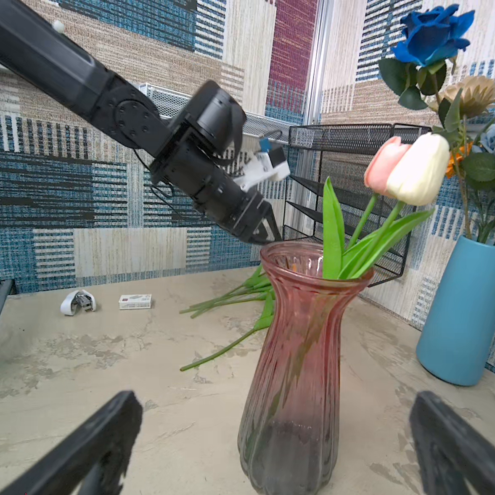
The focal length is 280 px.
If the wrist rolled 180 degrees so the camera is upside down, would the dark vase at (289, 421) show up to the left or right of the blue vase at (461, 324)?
right
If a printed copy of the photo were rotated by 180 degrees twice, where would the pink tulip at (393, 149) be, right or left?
right
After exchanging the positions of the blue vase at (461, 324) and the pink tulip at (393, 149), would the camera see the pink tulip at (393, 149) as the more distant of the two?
yes
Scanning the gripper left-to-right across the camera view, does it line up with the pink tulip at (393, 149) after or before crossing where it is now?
after
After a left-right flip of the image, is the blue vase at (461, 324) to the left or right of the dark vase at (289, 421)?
left
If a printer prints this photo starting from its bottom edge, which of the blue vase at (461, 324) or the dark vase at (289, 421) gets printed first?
the dark vase
